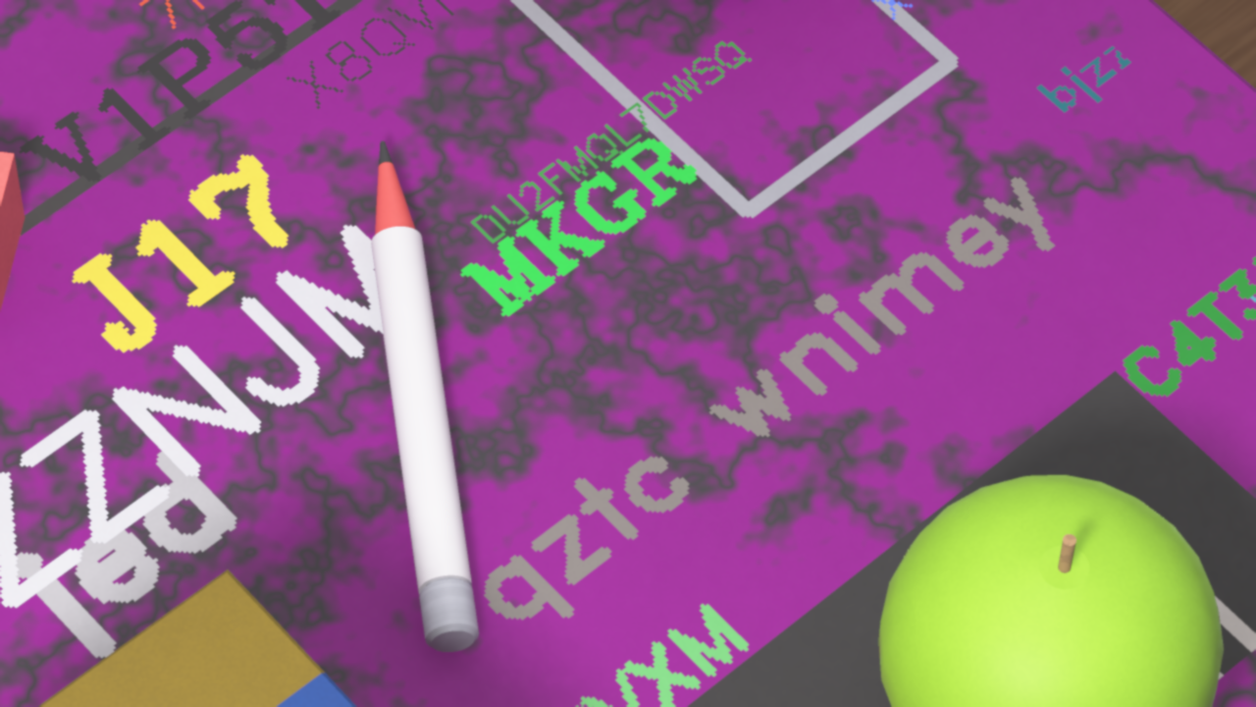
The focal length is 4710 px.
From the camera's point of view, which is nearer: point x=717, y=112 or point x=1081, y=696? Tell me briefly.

Closer: point x=1081, y=696

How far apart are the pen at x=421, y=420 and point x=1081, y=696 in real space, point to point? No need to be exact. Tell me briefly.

Best guess: 155mm.

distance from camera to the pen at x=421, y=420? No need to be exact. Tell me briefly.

That's 940mm.

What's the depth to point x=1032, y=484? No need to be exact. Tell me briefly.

885mm or so.

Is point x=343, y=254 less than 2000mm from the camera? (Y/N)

Y

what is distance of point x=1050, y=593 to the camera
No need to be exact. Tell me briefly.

Point x=1050, y=593 sits about 865mm away.

